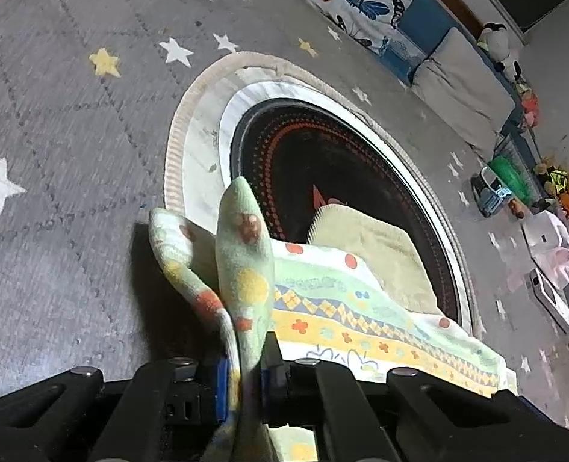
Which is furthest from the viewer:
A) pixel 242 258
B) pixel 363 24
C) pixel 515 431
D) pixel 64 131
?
pixel 363 24

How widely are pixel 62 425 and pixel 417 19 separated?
7.356 feet

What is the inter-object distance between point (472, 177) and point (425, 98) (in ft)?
5.152

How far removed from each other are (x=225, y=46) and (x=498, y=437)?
0.317 m

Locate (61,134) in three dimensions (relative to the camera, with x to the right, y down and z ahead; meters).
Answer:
(-0.098, -0.043, 0.178)

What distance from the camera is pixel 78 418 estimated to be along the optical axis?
74 mm

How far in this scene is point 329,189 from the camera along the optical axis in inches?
12.51

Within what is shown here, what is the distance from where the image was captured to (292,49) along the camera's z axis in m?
0.400

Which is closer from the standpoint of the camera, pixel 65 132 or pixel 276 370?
pixel 276 370

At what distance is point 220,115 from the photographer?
273mm

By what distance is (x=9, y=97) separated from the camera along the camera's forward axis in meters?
0.167

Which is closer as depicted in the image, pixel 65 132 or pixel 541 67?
pixel 65 132

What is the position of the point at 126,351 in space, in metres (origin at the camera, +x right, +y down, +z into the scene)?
(-0.057, 0.044, 0.152)

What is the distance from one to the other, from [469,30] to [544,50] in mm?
829

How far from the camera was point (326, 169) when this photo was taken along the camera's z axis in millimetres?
329

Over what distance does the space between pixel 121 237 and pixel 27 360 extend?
6.6 centimetres

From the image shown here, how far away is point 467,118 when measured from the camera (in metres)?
2.097

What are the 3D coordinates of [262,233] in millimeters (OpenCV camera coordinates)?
(-8, 1, 158)

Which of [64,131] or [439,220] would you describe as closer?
[64,131]

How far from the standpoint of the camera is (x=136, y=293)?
16.8 cm

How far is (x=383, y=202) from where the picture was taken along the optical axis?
36.9cm

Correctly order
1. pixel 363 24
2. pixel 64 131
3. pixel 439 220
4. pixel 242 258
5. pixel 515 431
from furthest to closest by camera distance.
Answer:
pixel 363 24
pixel 439 220
pixel 64 131
pixel 242 258
pixel 515 431

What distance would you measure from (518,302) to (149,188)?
466 mm
